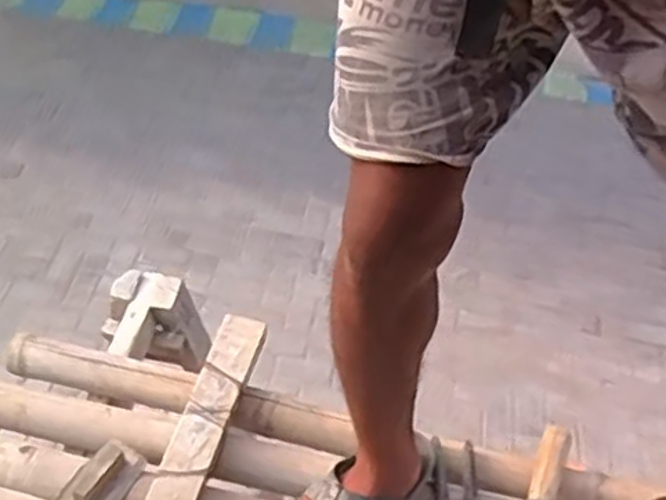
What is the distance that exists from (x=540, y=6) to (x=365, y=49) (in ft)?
0.384

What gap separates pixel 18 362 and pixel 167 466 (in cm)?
29.8

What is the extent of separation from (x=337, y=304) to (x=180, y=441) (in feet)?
1.069

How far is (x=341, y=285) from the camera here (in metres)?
0.741

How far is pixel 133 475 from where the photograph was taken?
0.971 meters

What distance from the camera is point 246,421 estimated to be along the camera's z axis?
42.28 inches

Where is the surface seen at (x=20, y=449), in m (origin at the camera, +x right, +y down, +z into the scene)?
(-0.376, 0.239, 0.981)

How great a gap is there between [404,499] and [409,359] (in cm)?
22.4

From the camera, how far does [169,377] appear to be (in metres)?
1.092

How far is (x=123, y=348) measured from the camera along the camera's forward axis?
46.74 inches

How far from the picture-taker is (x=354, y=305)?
740 mm

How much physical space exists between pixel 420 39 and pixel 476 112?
0.068 meters

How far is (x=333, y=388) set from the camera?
2.702m

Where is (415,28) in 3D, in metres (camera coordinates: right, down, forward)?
(0.051, -0.143, 0.587)

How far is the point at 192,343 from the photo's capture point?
50.16 inches

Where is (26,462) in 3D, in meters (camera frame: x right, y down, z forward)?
(-0.366, 0.254, 0.977)

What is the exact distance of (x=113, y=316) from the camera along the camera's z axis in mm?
1268
